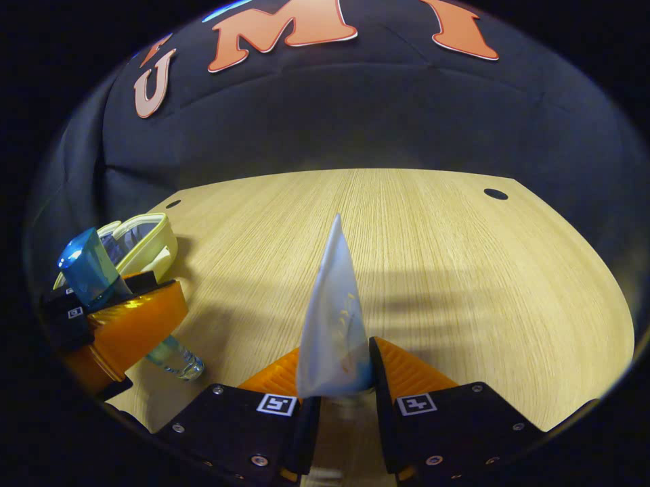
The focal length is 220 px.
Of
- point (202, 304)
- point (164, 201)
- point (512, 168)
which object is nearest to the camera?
point (202, 304)

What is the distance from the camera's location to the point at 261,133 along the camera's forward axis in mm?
453

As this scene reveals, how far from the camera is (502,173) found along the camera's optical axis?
38.1cm

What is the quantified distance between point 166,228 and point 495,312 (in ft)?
1.329

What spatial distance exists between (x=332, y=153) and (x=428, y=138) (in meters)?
0.225

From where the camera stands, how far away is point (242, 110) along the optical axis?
1.323 ft

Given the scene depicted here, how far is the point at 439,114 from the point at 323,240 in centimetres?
39.7

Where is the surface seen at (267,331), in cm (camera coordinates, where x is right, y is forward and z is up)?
(-5.0, 16.6, -8.3)

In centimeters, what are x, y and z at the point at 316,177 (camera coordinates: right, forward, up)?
(-2.1, 46.7, 16.8)

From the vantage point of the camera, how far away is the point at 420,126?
1.218 feet

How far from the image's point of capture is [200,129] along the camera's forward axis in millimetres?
446

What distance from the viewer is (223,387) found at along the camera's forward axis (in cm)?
6.8

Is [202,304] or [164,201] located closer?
[202,304]

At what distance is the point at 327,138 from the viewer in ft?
1.458

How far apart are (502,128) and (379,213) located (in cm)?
40.9

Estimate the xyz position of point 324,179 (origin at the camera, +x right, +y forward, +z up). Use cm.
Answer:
(-0.2, 44.8, 15.6)

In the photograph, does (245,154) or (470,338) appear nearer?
(470,338)

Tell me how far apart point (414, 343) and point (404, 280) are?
0.234ft

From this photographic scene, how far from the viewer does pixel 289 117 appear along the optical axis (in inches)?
16.25

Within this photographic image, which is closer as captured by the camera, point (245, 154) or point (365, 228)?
point (365, 228)

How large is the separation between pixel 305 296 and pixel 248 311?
0.057 meters

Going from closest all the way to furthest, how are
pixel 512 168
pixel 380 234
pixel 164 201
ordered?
pixel 380 234 → pixel 512 168 → pixel 164 201

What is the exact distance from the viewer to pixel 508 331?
0.382 ft
